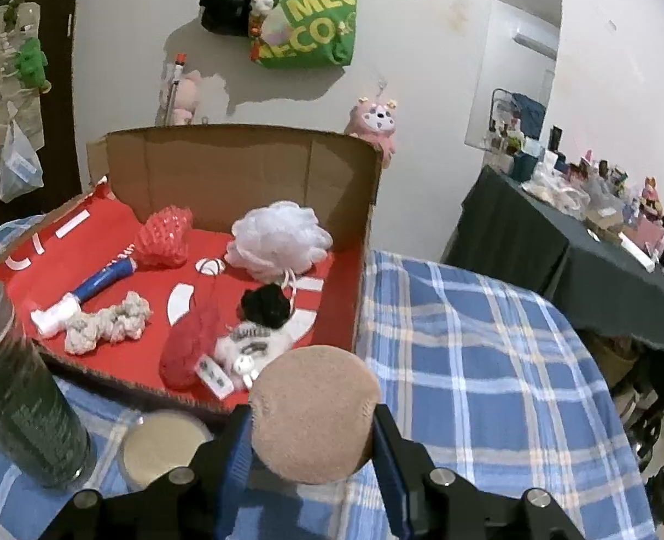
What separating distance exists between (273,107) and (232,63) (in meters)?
0.246

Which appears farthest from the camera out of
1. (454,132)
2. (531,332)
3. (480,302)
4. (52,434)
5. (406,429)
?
(454,132)

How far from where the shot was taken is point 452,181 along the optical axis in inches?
47.43

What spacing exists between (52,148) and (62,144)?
6.6 cm

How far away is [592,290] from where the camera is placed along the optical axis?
599 millimetres

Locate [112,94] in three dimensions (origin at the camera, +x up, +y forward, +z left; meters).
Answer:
(0.844, 1.118, 0.940)

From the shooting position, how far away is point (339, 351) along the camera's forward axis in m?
0.123

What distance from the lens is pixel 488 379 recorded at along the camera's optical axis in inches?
9.99

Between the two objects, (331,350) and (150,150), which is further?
(150,150)

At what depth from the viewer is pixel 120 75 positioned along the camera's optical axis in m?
1.072

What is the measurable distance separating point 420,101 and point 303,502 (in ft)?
4.026

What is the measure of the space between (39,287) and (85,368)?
0.189 meters

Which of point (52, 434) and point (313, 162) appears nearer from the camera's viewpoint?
point (52, 434)

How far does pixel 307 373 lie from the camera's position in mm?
116

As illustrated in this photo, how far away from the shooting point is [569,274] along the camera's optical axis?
1.948ft

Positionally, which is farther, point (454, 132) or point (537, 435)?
point (454, 132)

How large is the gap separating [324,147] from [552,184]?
2.801ft

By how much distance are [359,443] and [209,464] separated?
0.049 meters

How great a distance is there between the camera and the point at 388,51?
99.2 cm

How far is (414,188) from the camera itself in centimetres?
124.3

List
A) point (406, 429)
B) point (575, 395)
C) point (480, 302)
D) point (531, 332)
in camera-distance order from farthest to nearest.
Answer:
point (480, 302) > point (531, 332) > point (575, 395) > point (406, 429)

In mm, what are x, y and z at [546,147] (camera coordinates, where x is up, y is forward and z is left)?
(510, 1047, -825)

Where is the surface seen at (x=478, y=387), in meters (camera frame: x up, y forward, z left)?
(-0.092, 0.246, -0.123)
